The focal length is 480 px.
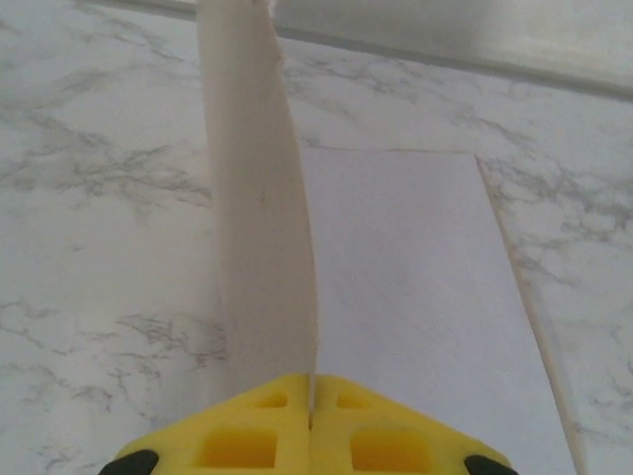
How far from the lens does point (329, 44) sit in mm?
528

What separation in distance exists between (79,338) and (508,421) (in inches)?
12.20

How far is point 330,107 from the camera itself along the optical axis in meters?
0.478

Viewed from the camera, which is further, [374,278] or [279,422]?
[374,278]

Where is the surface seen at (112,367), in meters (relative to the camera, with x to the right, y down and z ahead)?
(-0.135, 0.086, 0.312)

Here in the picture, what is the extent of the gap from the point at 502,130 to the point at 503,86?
7.2 cm

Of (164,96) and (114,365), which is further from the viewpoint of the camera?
(164,96)

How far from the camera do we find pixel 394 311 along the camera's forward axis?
1.232 feet

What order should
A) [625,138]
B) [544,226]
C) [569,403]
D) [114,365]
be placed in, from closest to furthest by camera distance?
[114,365], [569,403], [544,226], [625,138]

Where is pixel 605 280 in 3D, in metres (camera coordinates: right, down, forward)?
(0.263, 0.039, 0.438)

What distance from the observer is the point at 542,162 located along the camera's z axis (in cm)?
50.2

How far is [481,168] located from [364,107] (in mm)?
130

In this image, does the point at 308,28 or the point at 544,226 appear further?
the point at 308,28

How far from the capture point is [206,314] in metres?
0.343

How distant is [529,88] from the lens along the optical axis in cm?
56.1

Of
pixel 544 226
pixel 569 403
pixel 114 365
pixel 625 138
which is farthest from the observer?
pixel 625 138

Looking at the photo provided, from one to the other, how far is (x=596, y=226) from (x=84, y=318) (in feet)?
1.515

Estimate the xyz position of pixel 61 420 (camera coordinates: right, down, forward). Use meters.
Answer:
(-0.158, 0.113, 0.289)

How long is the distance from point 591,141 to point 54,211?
539 mm

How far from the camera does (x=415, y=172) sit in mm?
456

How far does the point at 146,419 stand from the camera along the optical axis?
0.983ft

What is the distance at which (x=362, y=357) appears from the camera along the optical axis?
0.350 metres

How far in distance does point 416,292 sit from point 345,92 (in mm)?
224
